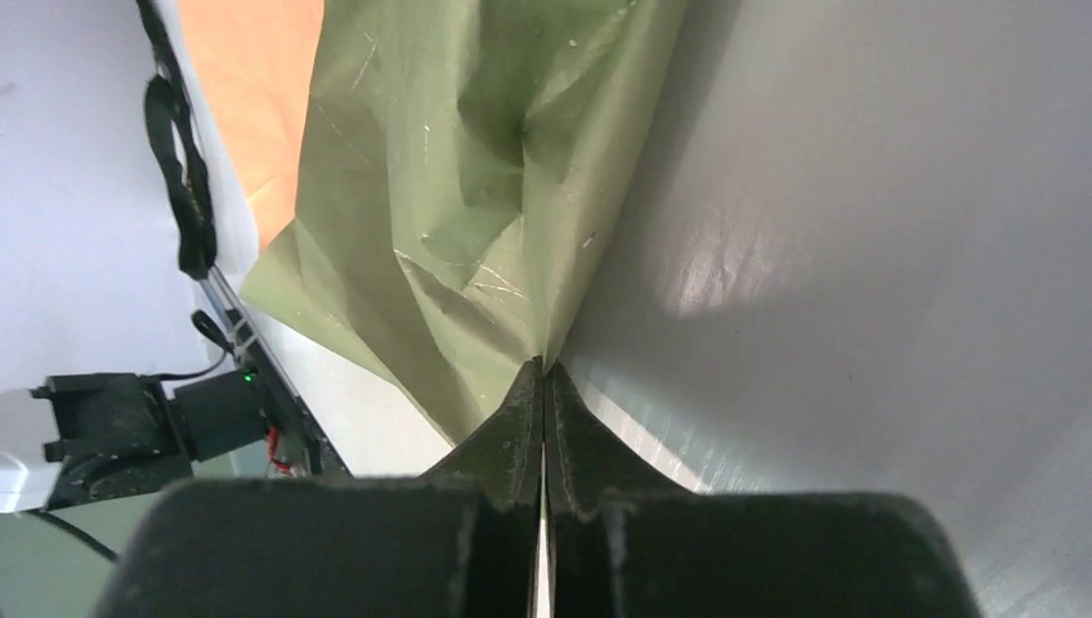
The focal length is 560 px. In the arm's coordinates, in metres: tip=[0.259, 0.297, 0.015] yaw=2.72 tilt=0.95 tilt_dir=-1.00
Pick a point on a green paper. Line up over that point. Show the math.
Green paper: pixel (465, 180)
Spot straight below the gripper: (568, 361)
Gap right in the picture ~ -0.016 m
Gap up in the picture ~ 0.051 m
Picture right, in the arm's axes = (cos(yaw), sin(yaw)) = (cos(2.72), sin(2.72)) = (-0.912, 0.409)
Picture up, in the arm's axes = (-sin(yaw), cos(yaw)) = (-0.409, -0.912)
Move = gap right * picture right + gap up * picture up = -0.016 * (-0.912, 0.409) + 0.051 * (-0.409, -0.912) = (-0.006, -0.053) m
Target = tip + move = (0.259, 0.297) + (-0.006, -0.053) = (0.253, 0.244) m
Length of the move = sqrt((-0.006)**2 + (-0.053)**2) = 0.053 m
Lined up before moving (within 0.02 m)? 0.053 >= 0.02, so no
